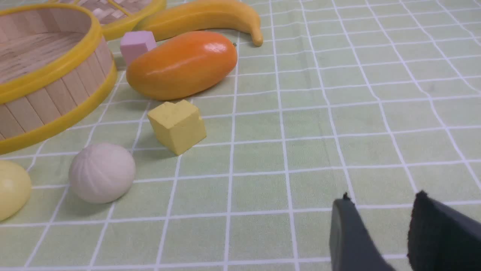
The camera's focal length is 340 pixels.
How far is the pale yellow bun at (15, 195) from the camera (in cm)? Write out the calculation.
Real span ~ 4.1 cm
Edges: (15, 163), (15, 213)
Span in the image = 213 - 163 = 50 px
Depth = focal length * real span / span in the image = 340 * 4.1 / 50 = 27.9 cm
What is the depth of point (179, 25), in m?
0.485
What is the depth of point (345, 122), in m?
0.328
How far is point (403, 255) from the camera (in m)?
0.228
